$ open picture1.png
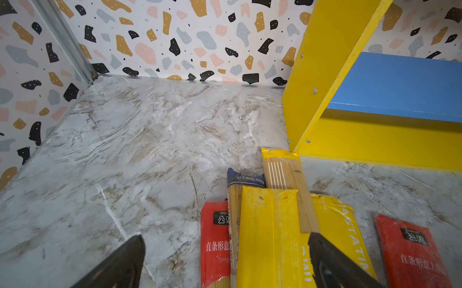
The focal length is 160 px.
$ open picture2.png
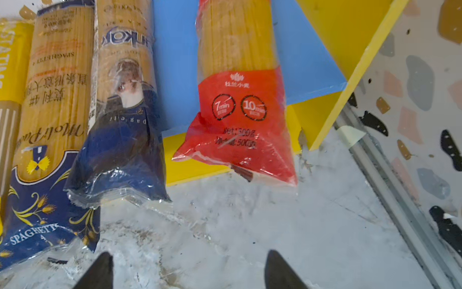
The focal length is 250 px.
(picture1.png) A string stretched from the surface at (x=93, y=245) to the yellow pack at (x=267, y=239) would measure 27 centimetres.
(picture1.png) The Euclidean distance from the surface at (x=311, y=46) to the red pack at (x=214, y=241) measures 38 centimetres.
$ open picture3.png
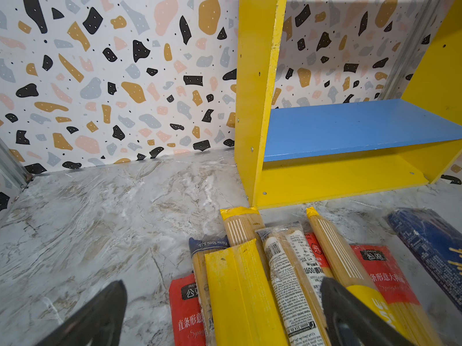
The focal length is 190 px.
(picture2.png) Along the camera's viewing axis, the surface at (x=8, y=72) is 23 centimetres out.
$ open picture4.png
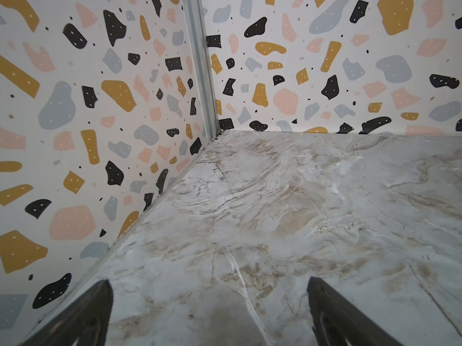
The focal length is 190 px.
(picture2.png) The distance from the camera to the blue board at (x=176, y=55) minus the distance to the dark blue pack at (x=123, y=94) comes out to 6 centimetres.
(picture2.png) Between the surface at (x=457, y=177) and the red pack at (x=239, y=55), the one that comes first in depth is the red pack at (x=239, y=55).
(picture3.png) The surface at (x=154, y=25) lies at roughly 46 centimetres from the camera.
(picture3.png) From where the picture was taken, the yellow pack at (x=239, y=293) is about 26 centimetres away.
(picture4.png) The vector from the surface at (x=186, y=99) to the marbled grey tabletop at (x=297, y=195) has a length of 34 centimetres.
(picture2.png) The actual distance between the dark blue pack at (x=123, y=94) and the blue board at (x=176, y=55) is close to 9 centimetres.
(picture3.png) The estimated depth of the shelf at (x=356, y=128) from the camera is 46 centimetres.
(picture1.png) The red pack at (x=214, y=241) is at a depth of 24 centimetres.
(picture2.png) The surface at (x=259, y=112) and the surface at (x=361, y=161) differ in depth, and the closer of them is the surface at (x=259, y=112).
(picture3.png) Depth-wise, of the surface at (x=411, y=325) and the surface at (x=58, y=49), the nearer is the surface at (x=411, y=325).
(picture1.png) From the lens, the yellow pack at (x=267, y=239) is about 21 centimetres away.
